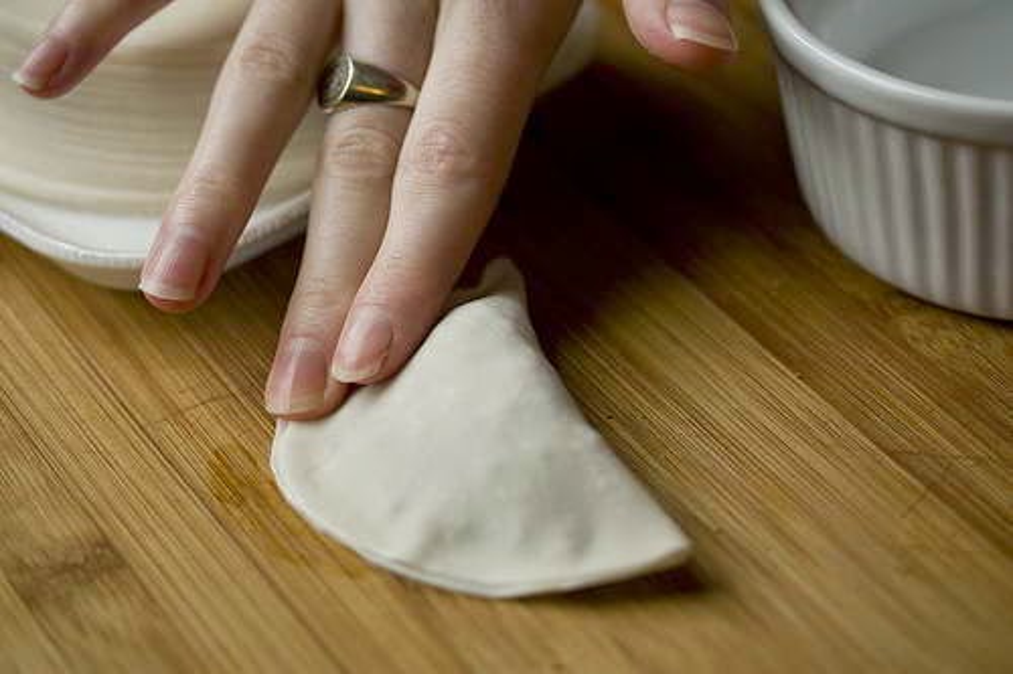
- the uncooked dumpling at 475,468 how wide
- 0.074 m.
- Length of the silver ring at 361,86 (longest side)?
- 0.020 m.
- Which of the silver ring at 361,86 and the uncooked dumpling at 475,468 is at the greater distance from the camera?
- The silver ring.
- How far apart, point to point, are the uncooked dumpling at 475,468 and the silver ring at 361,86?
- 0.100 m.
